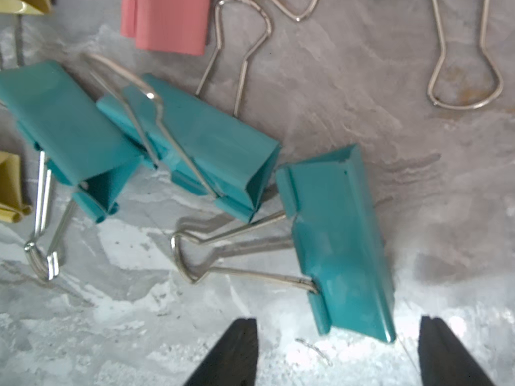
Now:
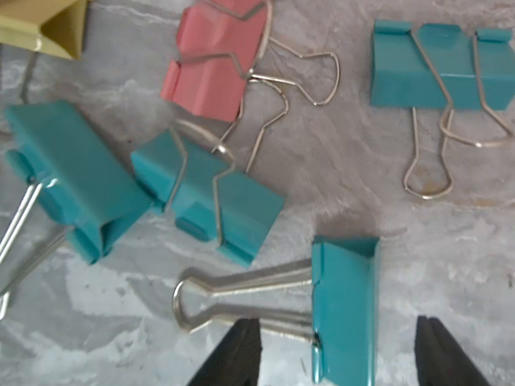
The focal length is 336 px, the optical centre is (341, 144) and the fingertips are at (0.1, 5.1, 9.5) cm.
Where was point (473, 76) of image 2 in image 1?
out of view
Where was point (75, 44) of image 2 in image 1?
out of view
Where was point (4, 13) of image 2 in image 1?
out of view
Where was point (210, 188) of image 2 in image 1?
[161, 130]
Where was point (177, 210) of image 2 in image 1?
[171, 162]
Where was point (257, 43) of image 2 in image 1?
out of view
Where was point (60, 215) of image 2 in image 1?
[64, 177]
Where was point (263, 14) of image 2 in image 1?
out of view
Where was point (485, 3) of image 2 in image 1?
out of view
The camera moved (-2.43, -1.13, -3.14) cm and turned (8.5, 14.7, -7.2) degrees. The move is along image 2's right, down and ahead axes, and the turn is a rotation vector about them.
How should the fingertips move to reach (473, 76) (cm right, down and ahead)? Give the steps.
In image 1: out of view, so can't triangulate
Depth ~ 11.5 cm
Right of the camera = (x - centre x) * depth / focal length = (473 - 341) * 11.5 / 336 = 4.5 cm
Down from the camera = (y - centre y) * depth / focal length = (76 - 144) * 11.5 / 336 = -2.3 cm
From the fingertips = (right, down, depth) - fingertips = (4.5, -2.3, 11.5) - (0.1, 5.1, 9.5) = (4.4, -7.4, 2.0) cm
Would closing now pinch that exact spot? no
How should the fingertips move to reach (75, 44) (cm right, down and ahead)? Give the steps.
In image 1: out of view, so can't triangulate
Depth ~ 12.3 cm
Right of the camera ~ -9.7 cm
Down from the camera ~ -3.4 cm
From the fingertips = (right, down, depth) - fingertips = (-9.7, -3.4, 12.3) - (0.1, 5.1, 9.5) = (-9.8, -8.5, 2.8) cm
Would closing now pinch that exact spot? no
